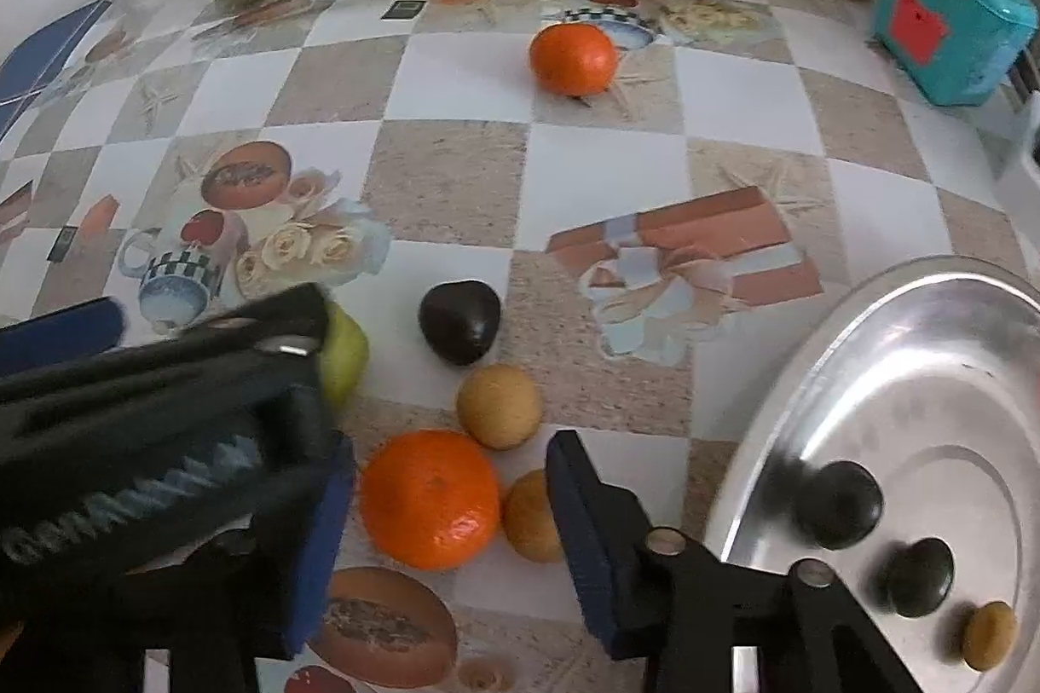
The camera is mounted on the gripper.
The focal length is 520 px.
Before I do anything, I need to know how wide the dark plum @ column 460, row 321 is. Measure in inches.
roughly 1.0 inches
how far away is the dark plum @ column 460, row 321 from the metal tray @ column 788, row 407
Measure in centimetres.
roughly 10.2 centimetres
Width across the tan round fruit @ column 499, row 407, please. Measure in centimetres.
roughly 2.6 centimetres
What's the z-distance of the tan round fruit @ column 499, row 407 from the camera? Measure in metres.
roughly 0.147 metres
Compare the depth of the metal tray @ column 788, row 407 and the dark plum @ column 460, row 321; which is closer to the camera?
the metal tray
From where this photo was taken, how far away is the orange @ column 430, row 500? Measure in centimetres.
roughly 12.9 centimetres
